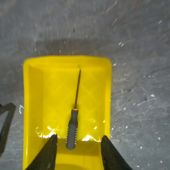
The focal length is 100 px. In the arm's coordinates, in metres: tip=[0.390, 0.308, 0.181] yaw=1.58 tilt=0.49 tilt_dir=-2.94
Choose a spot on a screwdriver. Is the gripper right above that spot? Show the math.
Screwdriver: at (74, 116)
Spot straight below the gripper: (85, 105)
Gap right in the image ≈ -0.027 m
Gap up in the image ≈ -0.024 m
Image right, in the arm's axes = (cos(yaw), sin(yaw)) = (cos(1.58), sin(1.58)) = (-0.009, 1.000)
Image up, in the arm's axes = (-sin(yaw), cos(yaw)) = (-1.000, -0.009)
Move = gap right * image right + gap up * image up = -0.027 * (-0.009, 1.000) + (-0.024) * (-1.000, -0.009) = (0.024, -0.027) m
Target = tip + move = (0.390, 0.308) + (0.024, -0.027) = (0.414, 0.281) m
Length of the move = sqrt(0.024^2 + (-0.027)^2) = 0.036 m
Lined up (within 0.02 m)? 0.036 >= 0.02, so no
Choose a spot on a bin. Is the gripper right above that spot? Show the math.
Bin: at (33, 95)
Spot straight below the gripper: (85, 105)
Gap right in the image ≈ -0.115 m
Gap up in the image ≈ 0.029 m
Image right, in the arm's axes = (cos(yaw), sin(yaw)) = (cos(1.58), sin(1.58)) = (-0.009, 1.000)
Image up, in the arm's axes = (-sin(yaw), cos(yaw)) = (-1.000, -0.009)
Move = gap right * image right + gap up * image up = -0.115 * (-0.009, 1.000) + 0.029 * (-1.000, -0.009) = (-0.028, -0.115) m
Target = tip + move = (0.390, 0.308) + (-0.028, -0.115) = (0.362, 0.193) m
Length of the move = sqrt((-0.028)^2 + (-0.115)^2) = 0.118 m
Lined up (within 0.02 m)? 0.118 >= 0.02, so no
